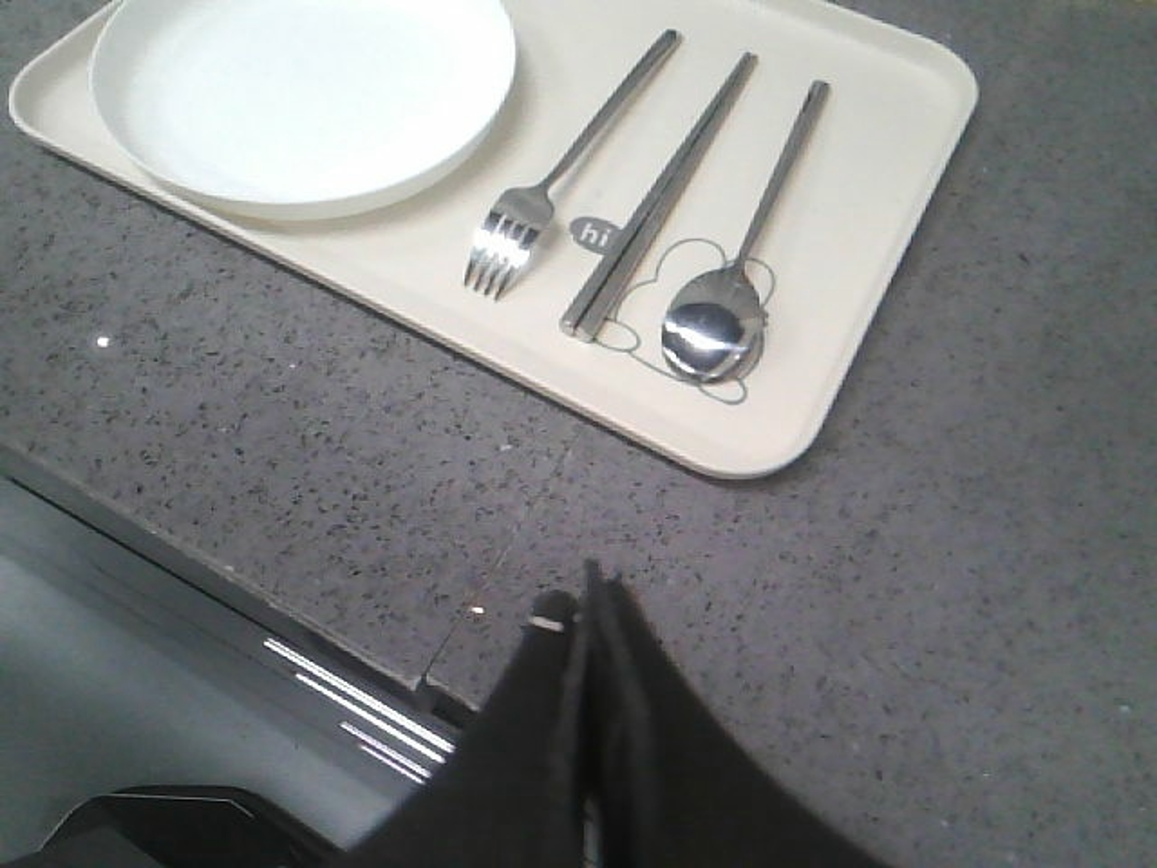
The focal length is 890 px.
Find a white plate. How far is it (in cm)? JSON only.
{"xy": [282, 109], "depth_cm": 40.1}
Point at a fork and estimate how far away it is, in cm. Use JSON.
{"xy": [519, 216], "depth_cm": 36.3}
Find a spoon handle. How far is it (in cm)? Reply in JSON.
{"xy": [818, 91], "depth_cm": 42.6}
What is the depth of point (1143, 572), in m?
0.313
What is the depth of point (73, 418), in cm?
32.6
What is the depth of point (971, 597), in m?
0.306
